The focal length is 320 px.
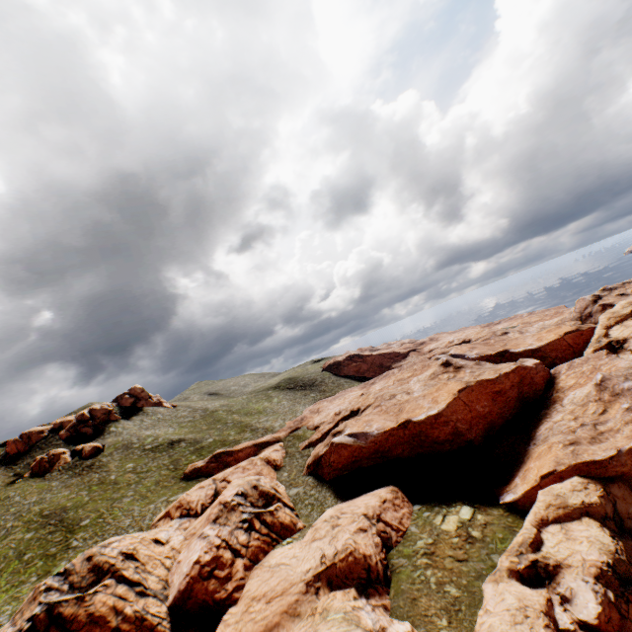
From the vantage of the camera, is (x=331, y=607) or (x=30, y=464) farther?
(x=30, y=464)

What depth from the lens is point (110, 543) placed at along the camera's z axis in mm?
32781

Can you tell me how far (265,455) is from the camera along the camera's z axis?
53.2m

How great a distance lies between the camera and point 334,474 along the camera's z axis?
4647cm

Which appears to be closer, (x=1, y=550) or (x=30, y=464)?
(x=1, y=550)

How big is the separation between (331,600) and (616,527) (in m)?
24.9

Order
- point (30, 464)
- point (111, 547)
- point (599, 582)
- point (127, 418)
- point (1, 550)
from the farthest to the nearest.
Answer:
point (127, 418)
point (30, 464)
point (1, 550)
point (111, 547)
point (599, 582)

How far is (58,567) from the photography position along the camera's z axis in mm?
37594

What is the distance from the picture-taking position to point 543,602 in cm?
2306

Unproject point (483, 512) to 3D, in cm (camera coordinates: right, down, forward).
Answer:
(1837, 2152, 3469)

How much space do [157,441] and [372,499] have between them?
50.2m

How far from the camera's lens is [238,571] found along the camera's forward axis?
30.7m

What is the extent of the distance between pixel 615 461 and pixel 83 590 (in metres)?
50.3

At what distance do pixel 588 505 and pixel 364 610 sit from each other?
69.8 ft

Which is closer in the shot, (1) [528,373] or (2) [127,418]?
(1) [528,373]

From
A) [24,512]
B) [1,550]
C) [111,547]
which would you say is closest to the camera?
[111,547]

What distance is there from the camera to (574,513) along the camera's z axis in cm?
2778

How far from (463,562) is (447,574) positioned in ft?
6.80

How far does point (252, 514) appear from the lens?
35.4 m

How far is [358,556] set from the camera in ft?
94.6

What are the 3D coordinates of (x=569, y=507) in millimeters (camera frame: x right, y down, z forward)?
(22619, 17064, 28219)

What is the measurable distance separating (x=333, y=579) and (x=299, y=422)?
127 feet

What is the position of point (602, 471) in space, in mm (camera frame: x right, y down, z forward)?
(26979, 14627, 29719)
